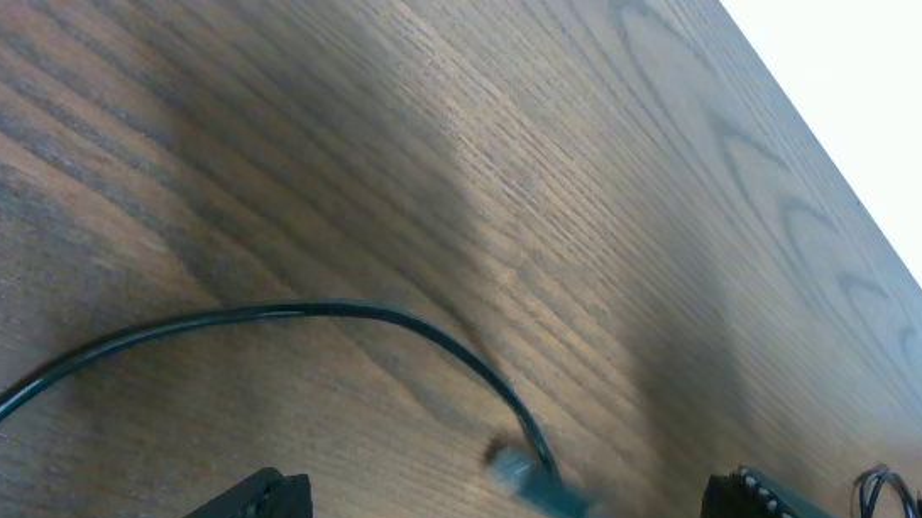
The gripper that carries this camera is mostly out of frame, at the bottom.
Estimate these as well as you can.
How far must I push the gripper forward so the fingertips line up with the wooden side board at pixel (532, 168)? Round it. 0.18 metres.
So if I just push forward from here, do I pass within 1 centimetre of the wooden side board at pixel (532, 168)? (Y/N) N.
